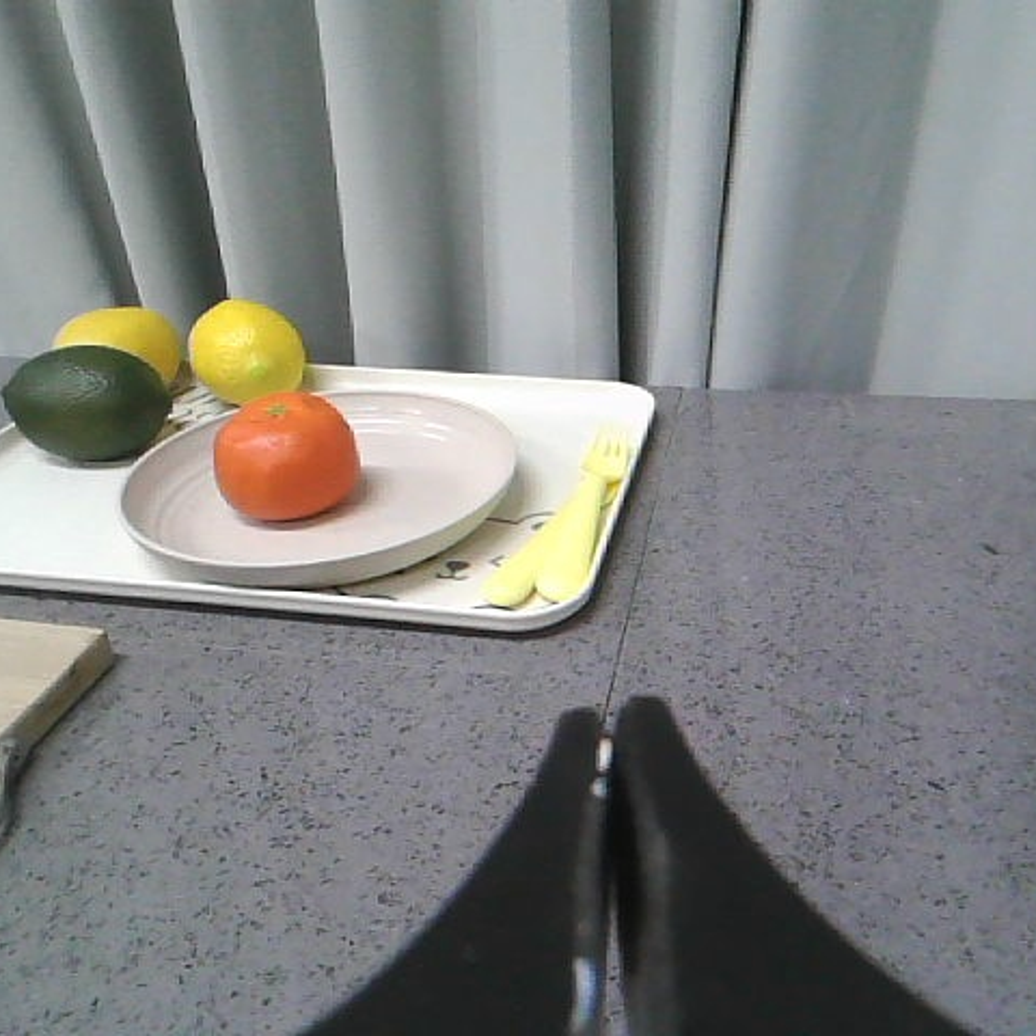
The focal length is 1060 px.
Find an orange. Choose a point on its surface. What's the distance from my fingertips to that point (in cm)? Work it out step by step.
Where the fingertips would meet: at (633, 784), depth ≈ 11.7 cm
Orange: at (283, 452), depth ≈ 51.5 cm
Forward = object depth - fingertip depth = 51.5 - 11.7 = 39.8 cm
Right of the fingertips ≈ -15.9 cm
Down from the fingertips ≈ -5.2 cm
Distance = sqrt(forward^2 + right^2 + down^2) = sqrt(39.8^2 + (-15.9)^2 + (-5.2)^2) = 43.2 cm
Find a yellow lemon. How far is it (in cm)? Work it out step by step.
Location: (247, 346)
Edge pixels: (190, 363), (299, 334)
Size in the image = sqrt((299 - 190)^2 + (363 - 334)^2) = 113 px
Physical size ≈ 6.6 cm
Depth = focal length * physical size / size in the image = 1060 * 6.6 / 113 = 61.9 cm
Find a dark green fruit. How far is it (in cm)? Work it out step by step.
Location: (83, 400)
Edge pixels: (87, 346), (87, 460)
Size in the image = 460 - 346 = 114 px
Physical size ≈ 6.4 cm
Depth = focal length * physical size / size in the image = 1060 * 6.4 / 114 = 59.5 cm
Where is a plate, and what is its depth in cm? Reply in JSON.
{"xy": [437, 458], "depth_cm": 61.5}
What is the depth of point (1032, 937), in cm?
32.1
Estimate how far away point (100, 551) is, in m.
0.53
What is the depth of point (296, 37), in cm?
69.4
